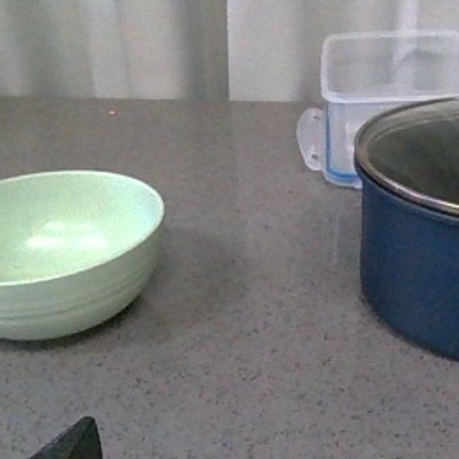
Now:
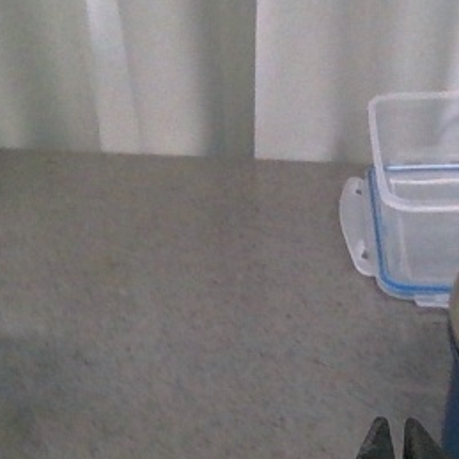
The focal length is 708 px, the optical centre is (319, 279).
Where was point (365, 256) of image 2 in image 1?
[315, 156]
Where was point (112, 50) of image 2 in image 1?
[103, 2]
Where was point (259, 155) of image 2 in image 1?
[233, 97]
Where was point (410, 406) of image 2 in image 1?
[340, 252]
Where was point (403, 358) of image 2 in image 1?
[340, 225]
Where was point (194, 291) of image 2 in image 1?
[168, 186]
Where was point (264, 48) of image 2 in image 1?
out of view
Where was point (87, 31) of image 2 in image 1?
out of view
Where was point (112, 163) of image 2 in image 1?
[103, 105]
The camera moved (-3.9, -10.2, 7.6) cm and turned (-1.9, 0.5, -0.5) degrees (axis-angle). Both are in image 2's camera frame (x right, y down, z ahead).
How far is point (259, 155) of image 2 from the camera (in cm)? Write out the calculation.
In image 1: (233, 97)
Lens distortion: small
Without the rotation = (233, 97) rotated by (1.9, -0.5, 0.5) degrees = (228, 71)
Disparity in y = 71 - 155 = -84 px
Pixels from centre = 71 - 279 = -208 px
Depth = (focal length · move down - pixels from centre · move ahead) / disparity = (708 · (-10.2) - (-208) · 7.6) / (-84) = (-7221.6 - (-1580.8)) / (-84) = -5640.8 / (-84) = 67.2 cm
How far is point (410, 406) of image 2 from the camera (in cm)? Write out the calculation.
In image 1: (340, 252)
Lens distortion: small
Without the rotation = (340, 252) rotated by (1.9, -0.5, 0.5) degrees = (334, 229)
Disparity in y = 229 - 406 = -177 px
Pixels from centre = 229 - 279 = -50 px
Depth = (focal length · move down - pixels from centre · move ahead) / disparity = (708 · (-10.2) - (-50) · 7.6) / (-177) = (-7221.6 - (-380)) / (-177) = -6841.6 / (-177) = 38.7 cm
